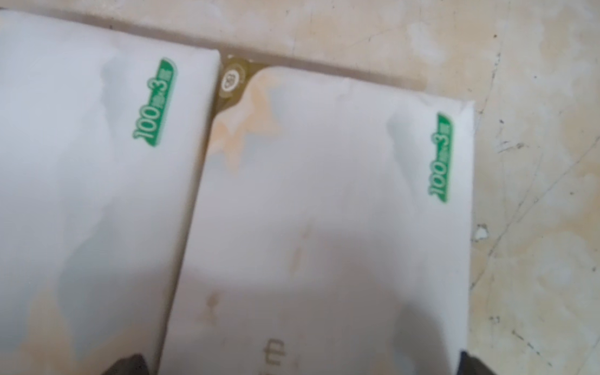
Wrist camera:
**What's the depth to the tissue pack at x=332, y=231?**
10.8 centimetres

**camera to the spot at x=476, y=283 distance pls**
16.8 centimetres

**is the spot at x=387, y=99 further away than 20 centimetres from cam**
No

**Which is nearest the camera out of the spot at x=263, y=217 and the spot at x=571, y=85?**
The spot at x=263, y=217

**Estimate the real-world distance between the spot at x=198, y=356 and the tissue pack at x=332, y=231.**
4.9 centimetres

